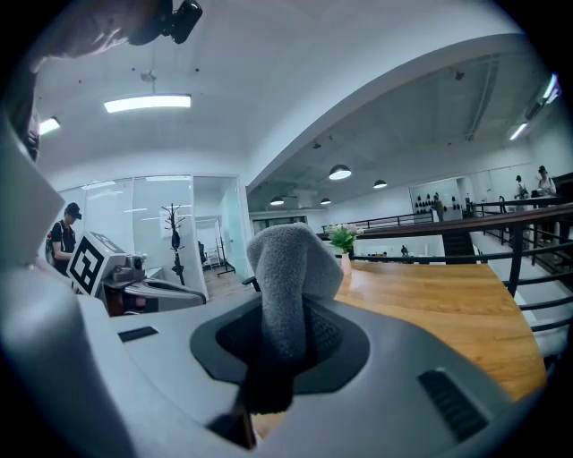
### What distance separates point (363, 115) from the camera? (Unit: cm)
211.9 cm

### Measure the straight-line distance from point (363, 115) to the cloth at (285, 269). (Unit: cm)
349.9 cm

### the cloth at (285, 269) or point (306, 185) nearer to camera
the cloth at (285, 269)

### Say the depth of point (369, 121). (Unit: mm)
2237 mm

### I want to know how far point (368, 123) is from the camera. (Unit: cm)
232.6 cm

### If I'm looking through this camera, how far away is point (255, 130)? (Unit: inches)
90.8 in

